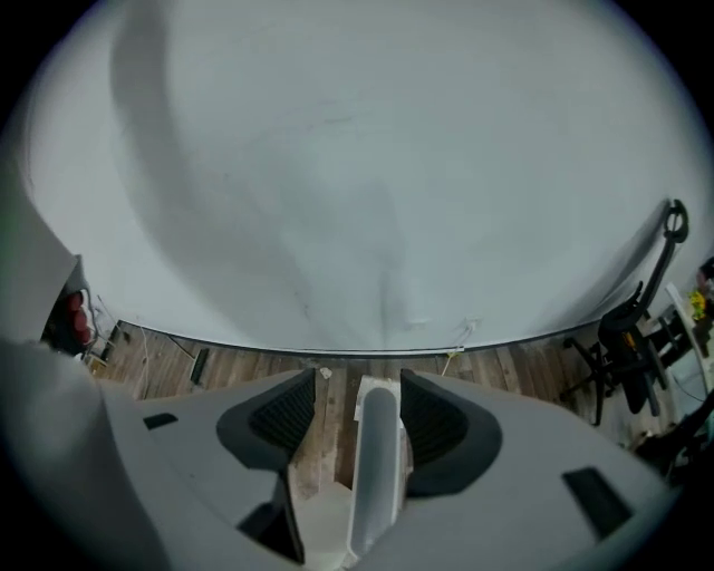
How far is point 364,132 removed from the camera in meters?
0.207

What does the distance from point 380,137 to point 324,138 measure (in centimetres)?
9.0

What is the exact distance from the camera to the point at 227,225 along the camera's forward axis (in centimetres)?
33.5

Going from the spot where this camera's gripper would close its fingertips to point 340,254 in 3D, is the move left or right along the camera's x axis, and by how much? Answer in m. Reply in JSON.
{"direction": "left", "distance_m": 0.029}

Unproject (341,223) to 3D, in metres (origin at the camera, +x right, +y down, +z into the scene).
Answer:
(-0.029, -0.133, 0.333)

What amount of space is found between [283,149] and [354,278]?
1.074 feet

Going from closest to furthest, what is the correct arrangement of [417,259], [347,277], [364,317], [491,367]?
[417,259] < [347,277] < [364,317] < [491,367]

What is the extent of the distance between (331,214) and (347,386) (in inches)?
32.53

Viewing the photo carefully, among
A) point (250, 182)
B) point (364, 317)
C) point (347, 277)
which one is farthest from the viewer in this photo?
point (364, 317)

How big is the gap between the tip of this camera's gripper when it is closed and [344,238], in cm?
30.1

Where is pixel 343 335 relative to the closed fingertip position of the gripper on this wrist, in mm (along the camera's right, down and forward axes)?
(-48, 147, 606)

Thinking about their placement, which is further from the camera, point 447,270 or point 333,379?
point 333,379

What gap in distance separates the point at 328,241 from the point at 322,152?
0.181 m

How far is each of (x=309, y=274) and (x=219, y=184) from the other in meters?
0.304

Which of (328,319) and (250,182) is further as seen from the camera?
(328,319)

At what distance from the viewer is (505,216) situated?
27.9cm

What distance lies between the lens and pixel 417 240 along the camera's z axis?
35.1 cm

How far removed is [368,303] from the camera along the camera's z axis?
1.753ft

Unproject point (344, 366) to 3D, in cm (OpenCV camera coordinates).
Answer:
(-6.5, 43.1, 88.8)

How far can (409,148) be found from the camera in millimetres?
220

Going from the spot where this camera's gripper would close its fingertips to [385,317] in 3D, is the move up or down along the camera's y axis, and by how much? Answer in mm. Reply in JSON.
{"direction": "down", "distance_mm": 48}

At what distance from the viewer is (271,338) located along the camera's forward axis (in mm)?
799

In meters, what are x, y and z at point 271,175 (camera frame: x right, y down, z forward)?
(-0.155, -0.208, 0.259)

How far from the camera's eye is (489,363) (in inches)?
30.31

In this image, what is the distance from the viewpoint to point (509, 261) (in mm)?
363

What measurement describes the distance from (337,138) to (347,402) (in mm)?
981
